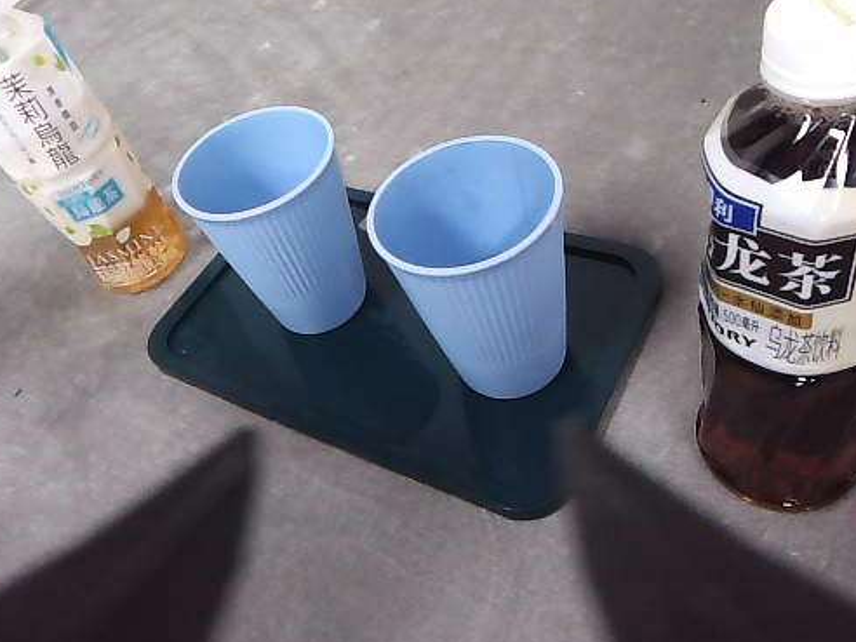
Distance the end effector must still advance to draw level with the oolong bottle? In cm, please. A rough figure will do. Just the number.
9
Lateral offset, tool tip to the oolong bottle? In cm, please. A rough figure will do. Just the number. Positive means right.
+11
